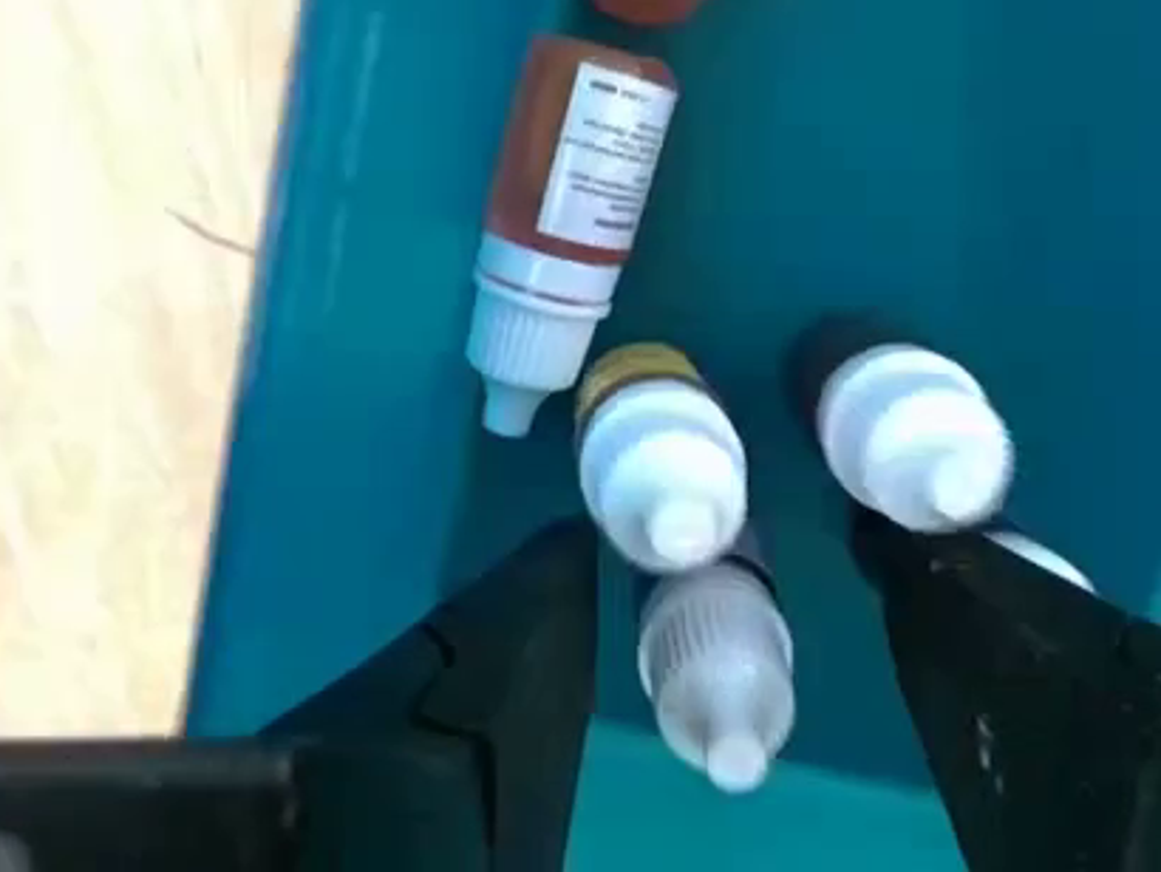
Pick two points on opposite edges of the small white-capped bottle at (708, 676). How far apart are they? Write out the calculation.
Real span ≈ 1.5 cm
Opposite edges: (641, 676), (791, 676)
Span in the image = 791 − 641 = 150 px
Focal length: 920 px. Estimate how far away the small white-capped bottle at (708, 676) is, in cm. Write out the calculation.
Depth = focal length × real span ÷ span in the image = 920 × 1.5 ÷ 150 = 9.2 cm
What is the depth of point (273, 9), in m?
0.115
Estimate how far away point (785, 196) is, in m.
0.120
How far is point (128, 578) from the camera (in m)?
0.133
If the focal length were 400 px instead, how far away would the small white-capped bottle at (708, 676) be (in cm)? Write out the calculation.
Depth = focal length × real span ÷ span in the image = 400 × 1.5 ÷ 150 = 4.0 cm
